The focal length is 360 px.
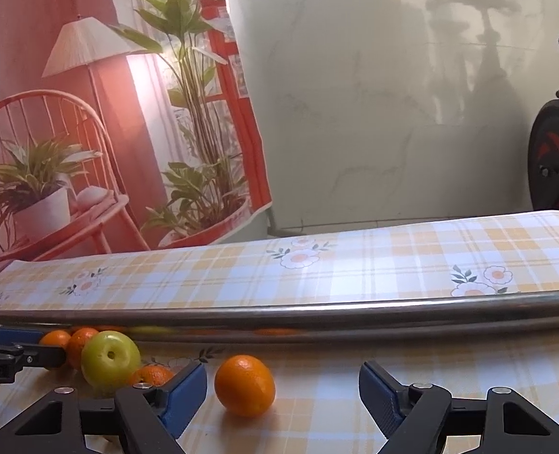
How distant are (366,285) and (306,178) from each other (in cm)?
108.5

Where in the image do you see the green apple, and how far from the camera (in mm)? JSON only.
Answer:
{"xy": [110, 358], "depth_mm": 225}

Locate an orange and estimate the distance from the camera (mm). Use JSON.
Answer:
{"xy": [245, 392], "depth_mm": 191}

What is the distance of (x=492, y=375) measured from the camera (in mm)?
184

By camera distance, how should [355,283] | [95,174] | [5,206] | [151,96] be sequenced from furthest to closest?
1. [151,96]
2. [95,174]
3. [5,206]
4. [355,283]

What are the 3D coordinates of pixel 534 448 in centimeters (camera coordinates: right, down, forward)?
(5.1, 4.1, 4.7)

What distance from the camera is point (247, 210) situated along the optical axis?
46.30 inches

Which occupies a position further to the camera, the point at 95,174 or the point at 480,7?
the point at 480,7

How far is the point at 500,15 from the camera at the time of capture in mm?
937

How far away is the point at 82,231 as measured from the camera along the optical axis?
0.768m

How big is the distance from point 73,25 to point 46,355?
30.61 inches

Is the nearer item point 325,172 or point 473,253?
point 473,253

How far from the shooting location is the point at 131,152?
84.9cm

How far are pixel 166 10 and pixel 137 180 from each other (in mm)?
486

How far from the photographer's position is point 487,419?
2.49 inches

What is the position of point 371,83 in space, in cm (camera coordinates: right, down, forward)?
(31.3, -50.7, 116.4)

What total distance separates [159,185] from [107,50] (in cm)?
39.3

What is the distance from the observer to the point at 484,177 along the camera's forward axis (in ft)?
4.009

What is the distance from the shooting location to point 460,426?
0.071 metres
